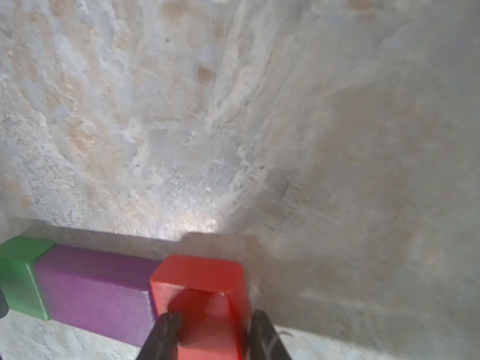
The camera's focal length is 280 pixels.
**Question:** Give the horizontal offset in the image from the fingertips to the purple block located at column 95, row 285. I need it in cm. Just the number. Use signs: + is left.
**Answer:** 4.4

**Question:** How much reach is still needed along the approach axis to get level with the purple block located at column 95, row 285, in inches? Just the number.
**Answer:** 0.5

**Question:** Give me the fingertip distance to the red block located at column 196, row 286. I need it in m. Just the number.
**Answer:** 0.018

